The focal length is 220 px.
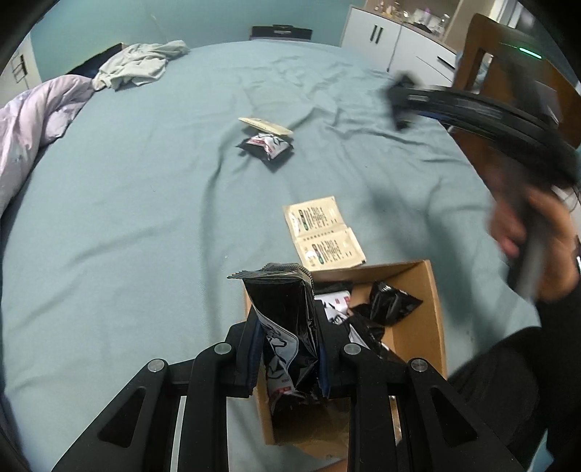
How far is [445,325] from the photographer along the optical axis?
24.1 centimetres

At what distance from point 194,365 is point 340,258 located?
0.215m

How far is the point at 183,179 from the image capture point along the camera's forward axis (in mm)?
268

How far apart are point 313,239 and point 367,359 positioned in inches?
7.88

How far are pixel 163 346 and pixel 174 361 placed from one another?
1.8 cm

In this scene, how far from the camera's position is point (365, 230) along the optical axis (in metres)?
0.280

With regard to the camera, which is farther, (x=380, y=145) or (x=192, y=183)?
(x=380, y=145)

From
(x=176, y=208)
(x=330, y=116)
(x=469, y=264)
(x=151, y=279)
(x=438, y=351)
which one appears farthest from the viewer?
(x=330, y=116)

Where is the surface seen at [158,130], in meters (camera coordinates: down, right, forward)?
(-0.204, -0.228, 0.306)

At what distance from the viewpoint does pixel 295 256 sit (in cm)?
25.2

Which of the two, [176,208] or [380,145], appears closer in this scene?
[176,208]

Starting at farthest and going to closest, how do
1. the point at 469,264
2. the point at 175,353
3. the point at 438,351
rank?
the point at 469,264
the point at 175,353
the point at 438,351

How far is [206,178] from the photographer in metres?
0.272

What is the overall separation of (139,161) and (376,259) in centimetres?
37.3

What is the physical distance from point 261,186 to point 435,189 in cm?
30.5

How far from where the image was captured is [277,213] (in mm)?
269

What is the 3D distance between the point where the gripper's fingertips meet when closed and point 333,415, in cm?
12.0

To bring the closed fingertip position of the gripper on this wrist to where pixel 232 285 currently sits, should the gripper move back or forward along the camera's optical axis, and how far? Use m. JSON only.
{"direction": "forward", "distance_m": 0.096}

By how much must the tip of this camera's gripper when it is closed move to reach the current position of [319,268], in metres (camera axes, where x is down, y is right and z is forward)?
(-0.011, 0.034, 0.116)

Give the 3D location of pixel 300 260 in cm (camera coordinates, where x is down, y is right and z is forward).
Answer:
(1.5, 1.3, 25.0)

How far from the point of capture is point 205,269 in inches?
8.93

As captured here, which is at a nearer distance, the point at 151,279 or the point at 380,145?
the point at 151,279

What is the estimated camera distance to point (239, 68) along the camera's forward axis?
0.434 metres

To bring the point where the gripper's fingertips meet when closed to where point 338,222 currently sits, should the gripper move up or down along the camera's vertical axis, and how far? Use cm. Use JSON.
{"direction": "up", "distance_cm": 6.6}

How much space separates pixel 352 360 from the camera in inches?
2.63

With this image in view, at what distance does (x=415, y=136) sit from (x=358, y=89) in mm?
197

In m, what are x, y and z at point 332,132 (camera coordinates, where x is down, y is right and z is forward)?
(-0.197, 0.074, 0.344)
